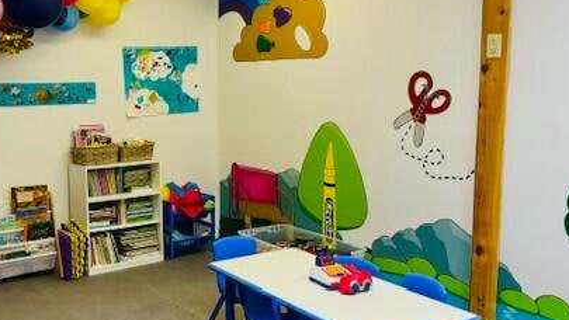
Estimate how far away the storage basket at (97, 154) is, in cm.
542.2
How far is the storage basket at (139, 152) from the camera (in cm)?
561.3
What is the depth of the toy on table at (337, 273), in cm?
323.2
